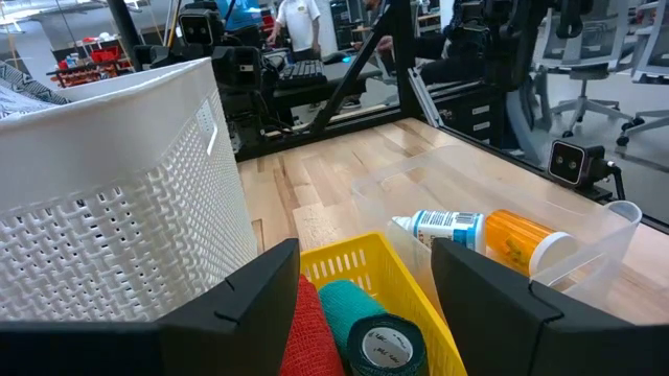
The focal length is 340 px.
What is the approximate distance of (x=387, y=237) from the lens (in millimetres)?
325

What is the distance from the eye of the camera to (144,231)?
4.63 inches

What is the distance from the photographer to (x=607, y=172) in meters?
0.379

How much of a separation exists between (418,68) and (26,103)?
700mm

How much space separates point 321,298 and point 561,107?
350.9 centimetres

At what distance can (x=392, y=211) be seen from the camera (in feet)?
1.486

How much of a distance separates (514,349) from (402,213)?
1.253ft

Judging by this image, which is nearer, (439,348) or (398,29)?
(439,348)

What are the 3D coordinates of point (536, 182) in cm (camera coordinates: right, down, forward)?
(26.6, -1.4, 44.9)

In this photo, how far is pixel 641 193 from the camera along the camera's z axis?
1.914 m

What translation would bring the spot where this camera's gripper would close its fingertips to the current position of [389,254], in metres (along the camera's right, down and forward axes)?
(0.033, 0.032, 0.168)

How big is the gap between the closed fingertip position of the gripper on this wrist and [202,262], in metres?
0.076

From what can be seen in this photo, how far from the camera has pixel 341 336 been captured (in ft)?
0.748

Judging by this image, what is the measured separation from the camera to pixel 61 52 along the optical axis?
13.855 ft

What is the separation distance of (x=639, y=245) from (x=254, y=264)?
383 mm

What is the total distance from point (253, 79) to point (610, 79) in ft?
11.233

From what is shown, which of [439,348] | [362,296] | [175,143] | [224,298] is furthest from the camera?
[362,296]

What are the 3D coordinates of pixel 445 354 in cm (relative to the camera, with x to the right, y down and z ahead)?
(6.3, 9.4, 19.5)

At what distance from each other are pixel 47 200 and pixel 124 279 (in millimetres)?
36

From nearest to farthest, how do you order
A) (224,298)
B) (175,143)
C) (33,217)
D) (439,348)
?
(224,298) → (33,217) → (175,143) → (439,348)

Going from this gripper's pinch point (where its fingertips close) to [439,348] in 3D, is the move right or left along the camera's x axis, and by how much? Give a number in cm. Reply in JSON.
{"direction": "right", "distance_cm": 5.1}

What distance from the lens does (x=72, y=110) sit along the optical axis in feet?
0.315

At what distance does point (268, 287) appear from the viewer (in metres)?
0.073

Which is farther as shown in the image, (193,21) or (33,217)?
(193,21)

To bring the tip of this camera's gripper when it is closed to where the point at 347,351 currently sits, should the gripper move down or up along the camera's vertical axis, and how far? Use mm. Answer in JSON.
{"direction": "down", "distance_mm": 79}

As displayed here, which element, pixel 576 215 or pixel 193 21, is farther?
pixel 193 21

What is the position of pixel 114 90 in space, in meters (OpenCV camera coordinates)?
(-0.217, -0.100, 0.327)
